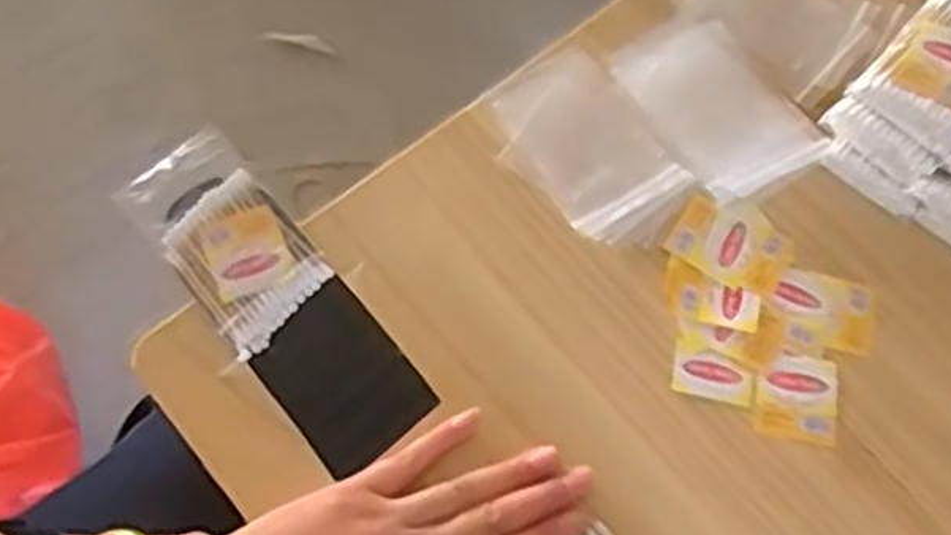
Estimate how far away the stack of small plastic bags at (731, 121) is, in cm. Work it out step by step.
Edges: (650, 33), (785, 181)
Real span ≈ 11.1 cm
Span in pixels = √((785 − 650)² + (181 − 33)²) = 200 px
Focal length ≈ 1050 px
Depth = focal length × real span ÷ span in pixels = 1050 × 11.1 ÷ 200 = 58.3 cm
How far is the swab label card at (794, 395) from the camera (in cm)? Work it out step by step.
Edges: (796, 355), (796, 440)
Real span ≈ 4.2 cm
Span in pixels = 440 − 355 = 85 px
Depth = focal length × real span ÷ span in pixels = 1050 × 4.2 ÷ 85 = 51.9 cm
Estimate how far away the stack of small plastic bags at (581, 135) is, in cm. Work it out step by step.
Edges: (515, 75), (656, 238)
Real span ≈ 11.6 cm
Span in pixels = √((656 − 515)² + (238 − 75)²) = 216 px
Depth = focal length × real span ÷ span in pixels = 1050 × 11.6 ÷ 216 = 56.4 cm
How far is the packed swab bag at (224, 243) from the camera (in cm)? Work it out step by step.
Edges: (158, 158), (288, 320)
Real span ≈ 10.5 cm
Span in pixels = √((288 − 158)² + (320 − 158)²) = 208 px
Depth = focal length × real span ÷ span in pixels = 1050 × 10.5 ÷ 208 = 53.0 cm
